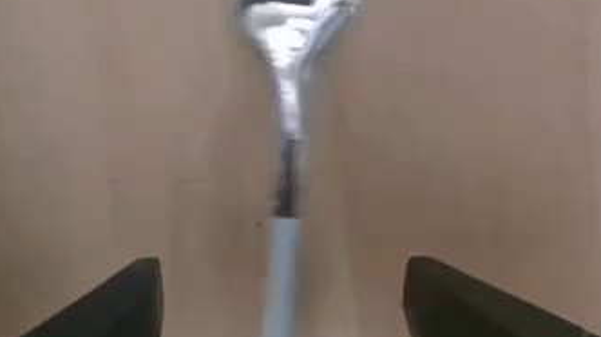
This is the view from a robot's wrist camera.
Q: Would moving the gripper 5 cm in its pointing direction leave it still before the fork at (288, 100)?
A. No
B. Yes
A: A. No
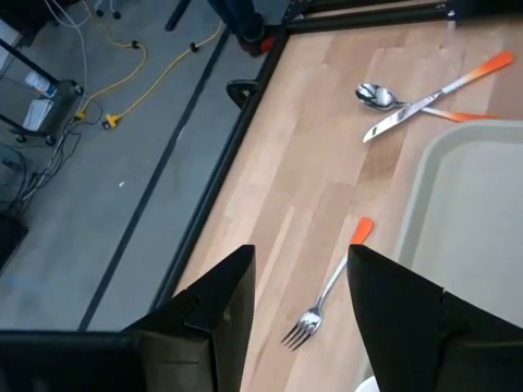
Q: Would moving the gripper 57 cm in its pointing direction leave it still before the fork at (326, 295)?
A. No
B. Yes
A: A. No
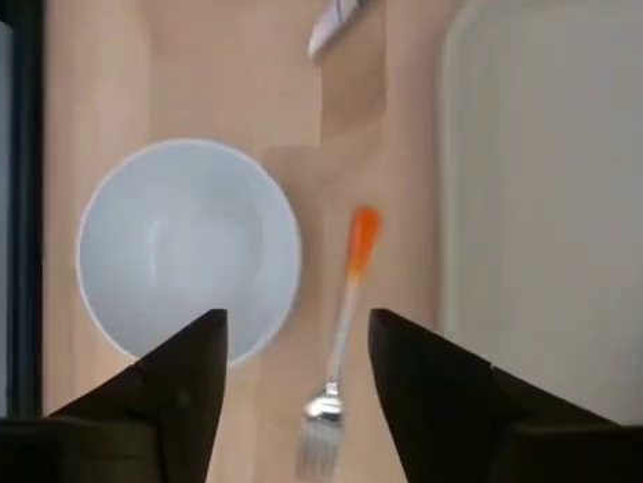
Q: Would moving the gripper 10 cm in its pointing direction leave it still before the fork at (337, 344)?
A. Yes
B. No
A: A. Yes
